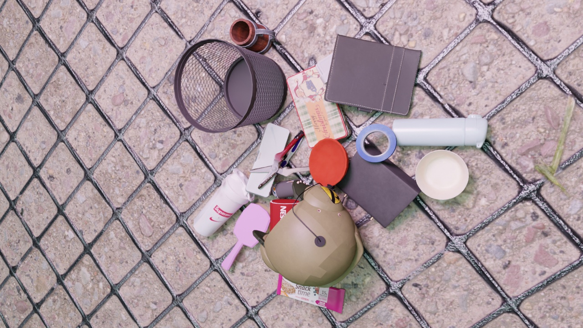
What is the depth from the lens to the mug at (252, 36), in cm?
111.4
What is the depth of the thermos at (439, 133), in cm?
97.8
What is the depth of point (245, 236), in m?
1.196
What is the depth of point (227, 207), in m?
1.164
